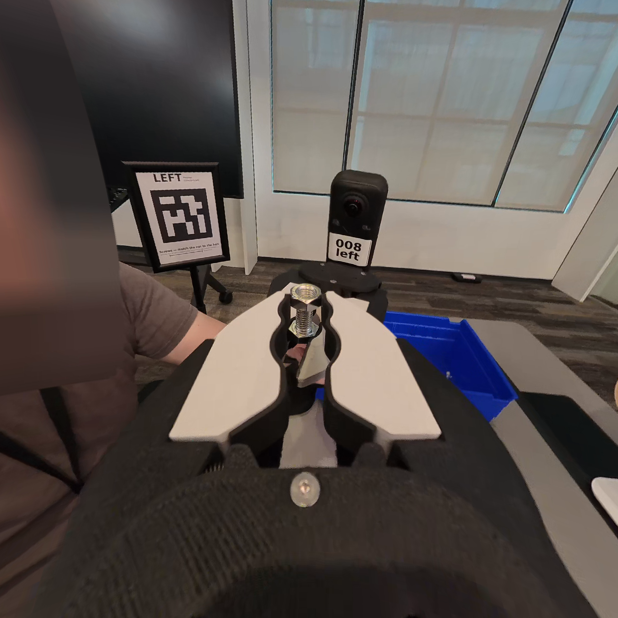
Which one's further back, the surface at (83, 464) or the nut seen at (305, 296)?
surface at (83, 464)
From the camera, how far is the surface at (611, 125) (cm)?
223
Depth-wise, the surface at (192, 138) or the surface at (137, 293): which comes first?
surface at (137, 293)
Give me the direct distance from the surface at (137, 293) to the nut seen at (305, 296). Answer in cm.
37
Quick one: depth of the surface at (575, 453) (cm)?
42
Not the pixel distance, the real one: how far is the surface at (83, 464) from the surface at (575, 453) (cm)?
72
